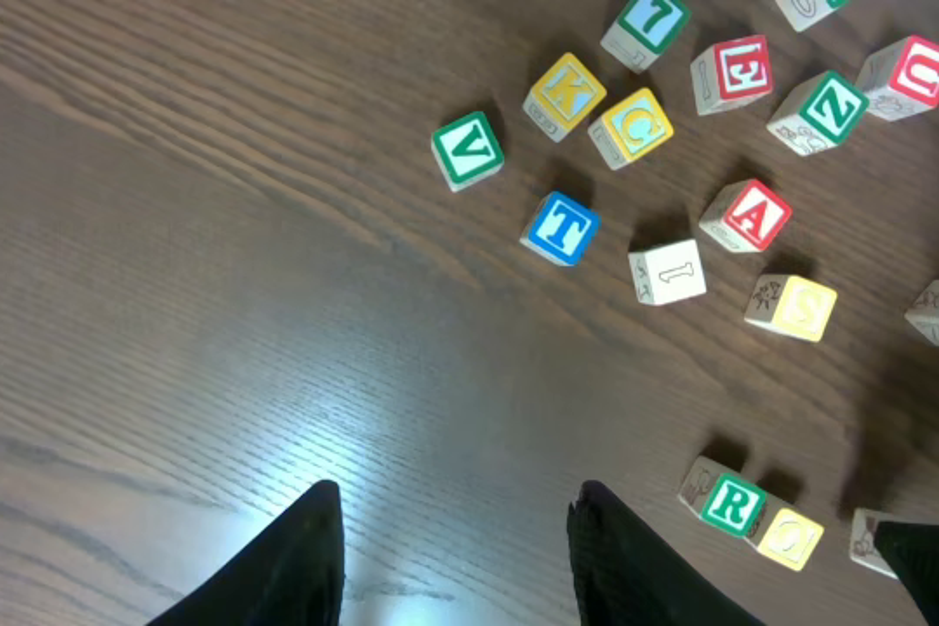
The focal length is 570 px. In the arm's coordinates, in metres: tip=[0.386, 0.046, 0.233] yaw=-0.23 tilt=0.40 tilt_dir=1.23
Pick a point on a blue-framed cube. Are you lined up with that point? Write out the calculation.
Blue-framed cube: at (562, 226)
Spot straight below the gripper: (430, 346)
Error right in the picture: about 0.069 m
Error up in the picture: about 0.069 m
Picture right, in the arm's axes = (cos(yaw), sin(yaw)) = (cos(-0.23), sin(-0.23)) = (0.974, -0.228)
Picture up, in the arm's axes = (-sin(yaw), cos(yaw)) = (0.228, 0.974)
Move = error right * picture right + error up * picture up = 0.069 * (0.974, -0.228) + 0.069 * (0.228, 0.974) = (0.083, 0.051) m
Goal = tip + move = (0.386, 0.046) + (0.083, 0.051) = (0.469, 0.097) m
Length of the move = sqrt(0.083^2 + 0.051^2) = 0.097 m
Lined up (within 0.02 m)? 0.097 >= 0.02, so no
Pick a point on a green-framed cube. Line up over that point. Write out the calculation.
Green-framed cube: at (470, 157)
Spot straight below the gripper: (430, 346)
Error right in the picture: about 0.020 m
Error up in the picture: about 0.104 m
Picture right, in the arm's axes = (cos(yaw), sin(yaw)) = (cos(-0.23), sin(-0.23)) = (0.974, -0.228)
Picture up, in the arm's axes = (-sin(yaw), cos(yaw)) = (0.228, 0.974)
Move = error right * picture right + error up * picture up = 0.020 * (0.974, -0.228) + 0.104 * (0.228, 0.974) = (0.043, 0.097) m
Goal = tip + move = (0.386, 0.046) + (0.043, 0.097) = (0.429, 0.143) m
Length of the move = sqrt(0.043^2 + 0.097^2) = 0.106 m
Already lined up (within 0.02 m)? 0.106 >= 0.02, so no
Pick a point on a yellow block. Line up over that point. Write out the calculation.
Yellow block: at (793, 532)
Spot straight below the gripper: (430, 346)
Error right in the picture: about 0.208 m
Error up in the picture: about -0.101 m
Picture right, in the arm's axes = (cos(yaw), sin(yaw)) = (cos(-0.23), sin(-0.23)) = (0.974, -0.228)
Picture up, in the arm's axes = (-sin(yaw), cos(yaw)) = (0.228, 0.974)
Move = error right * picture right + error up * picture up = 0.208 * (0.974, -0.228) + (-0.101) * (0.228, 0.974) = (0.180, -0.146) m
Goal = tip + move = (0.386, 0.046) + (0.180, -0.146) = (0.566, -0.100) m
Length of the move = sqrt(0.180^2 + (-0.146)^2) = 0.232 m
Already lined up (within 0.02 m)? 0.232 >= 0.02, so no
